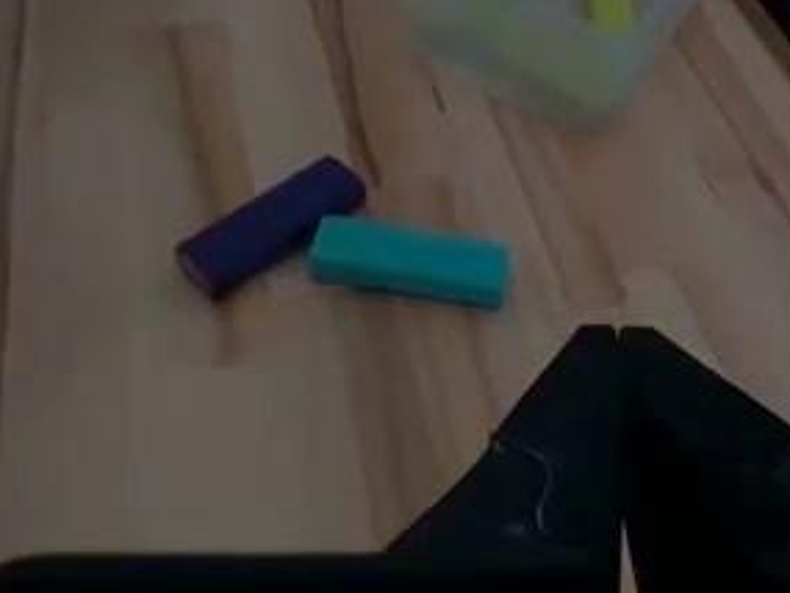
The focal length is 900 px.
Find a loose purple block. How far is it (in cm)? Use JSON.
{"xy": [270, 228], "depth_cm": 34.7}
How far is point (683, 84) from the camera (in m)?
0.46
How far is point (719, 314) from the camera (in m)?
0.36
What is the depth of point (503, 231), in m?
0.38
